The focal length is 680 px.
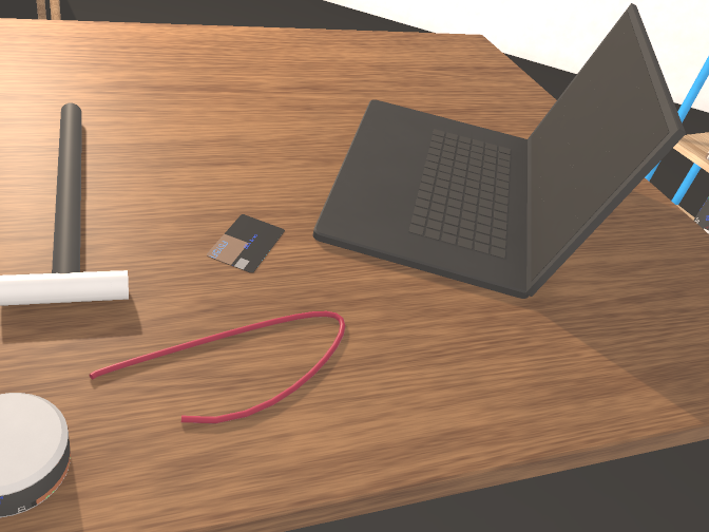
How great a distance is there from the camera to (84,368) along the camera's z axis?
1.841ft

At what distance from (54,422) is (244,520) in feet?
0.50

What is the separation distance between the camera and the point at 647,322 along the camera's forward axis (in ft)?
2.49

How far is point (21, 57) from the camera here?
3.103 ft

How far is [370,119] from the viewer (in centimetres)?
97.3

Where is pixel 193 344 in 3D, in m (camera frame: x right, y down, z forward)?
(-0.143, 0.070, 0.600)

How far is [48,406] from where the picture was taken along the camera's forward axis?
19.14 inches

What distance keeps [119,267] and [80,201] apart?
101 millimetres

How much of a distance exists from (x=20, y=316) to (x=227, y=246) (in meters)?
0.21

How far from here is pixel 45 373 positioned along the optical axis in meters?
0.55

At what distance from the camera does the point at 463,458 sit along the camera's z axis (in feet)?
1.88

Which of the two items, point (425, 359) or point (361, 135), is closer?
point (425, 359)

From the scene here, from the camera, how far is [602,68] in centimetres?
86.2

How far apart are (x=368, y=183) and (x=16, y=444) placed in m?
0.51

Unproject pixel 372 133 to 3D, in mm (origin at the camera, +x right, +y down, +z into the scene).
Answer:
(25, -182, 943)

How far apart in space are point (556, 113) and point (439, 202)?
0.24m

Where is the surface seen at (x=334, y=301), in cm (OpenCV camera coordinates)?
(-2.0, 3.5, 68.6)

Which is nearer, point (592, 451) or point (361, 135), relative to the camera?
point (592, 451)

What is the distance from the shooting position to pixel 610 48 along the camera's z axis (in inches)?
34.38

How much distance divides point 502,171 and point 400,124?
0.16 metres
